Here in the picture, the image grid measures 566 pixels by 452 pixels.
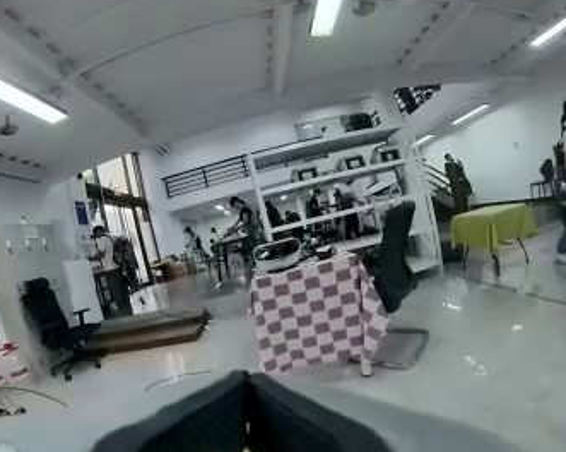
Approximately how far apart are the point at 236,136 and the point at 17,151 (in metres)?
3.938

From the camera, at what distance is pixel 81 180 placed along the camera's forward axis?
4258 millimetres

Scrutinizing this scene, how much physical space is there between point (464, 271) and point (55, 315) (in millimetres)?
5085

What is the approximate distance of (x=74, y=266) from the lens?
3.097 m

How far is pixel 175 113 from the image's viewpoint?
3.349 m

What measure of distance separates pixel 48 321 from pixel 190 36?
351.4 centimetres

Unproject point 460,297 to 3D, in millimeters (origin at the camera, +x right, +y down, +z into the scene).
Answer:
(1742, 652, 2264)

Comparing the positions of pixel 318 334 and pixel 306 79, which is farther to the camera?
pixel 306 79

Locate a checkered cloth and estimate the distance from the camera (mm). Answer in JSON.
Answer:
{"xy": [318, 312], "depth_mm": 1442}

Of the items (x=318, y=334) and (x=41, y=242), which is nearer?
(x=318, y=334)

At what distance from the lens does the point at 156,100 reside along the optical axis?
9.439 feet

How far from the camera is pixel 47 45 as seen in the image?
4.516 ft

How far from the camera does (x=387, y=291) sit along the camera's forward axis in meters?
1.435

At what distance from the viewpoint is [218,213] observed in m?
5.247

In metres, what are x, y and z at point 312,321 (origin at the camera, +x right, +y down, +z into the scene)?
(0.177, 0.545, 1.443)

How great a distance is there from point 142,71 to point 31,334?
3274 mm

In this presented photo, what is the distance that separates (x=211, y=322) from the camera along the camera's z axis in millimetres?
3271
